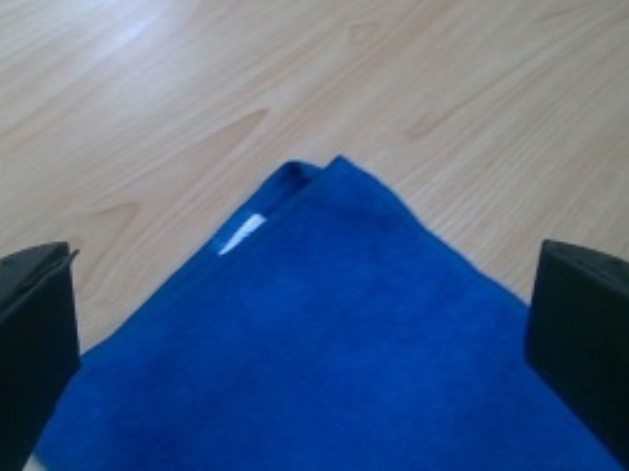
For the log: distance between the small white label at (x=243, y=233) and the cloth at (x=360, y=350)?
0.059 m

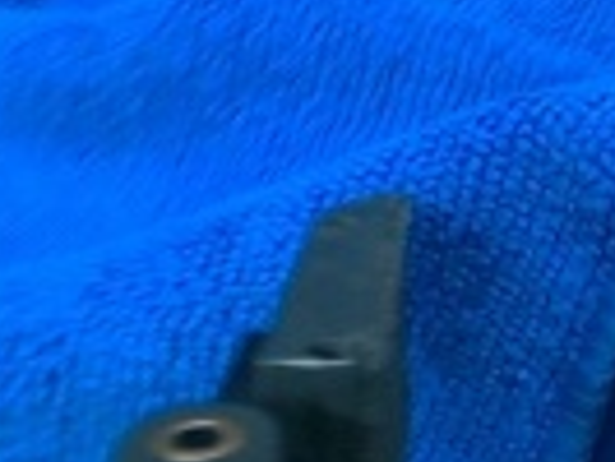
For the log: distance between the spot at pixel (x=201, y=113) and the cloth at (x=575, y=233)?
0.064 m

